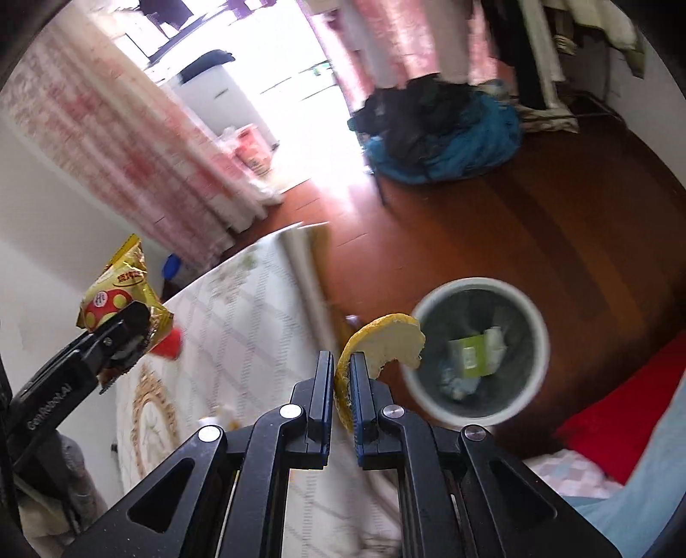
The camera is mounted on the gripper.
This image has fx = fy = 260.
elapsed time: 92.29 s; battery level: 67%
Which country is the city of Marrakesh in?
Marrakesh is in Morocco.
Find the distance between the curved yellow peel at <381, 347> and the camera.
I'd estimate 142 mm.
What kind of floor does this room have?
A shiny reddish-brown floor
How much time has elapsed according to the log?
The log gives an elapsed time of 92.29 s.
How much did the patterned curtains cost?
I can't tell what the curtains cost from a photo.
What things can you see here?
I can see a gripper holding a curved yellow piece, a shiny yellow packet in another gripper, a bin with litter in it, a table with a patterned cloth, curtains, hanging clothes and a pile of dark and blue fabric.
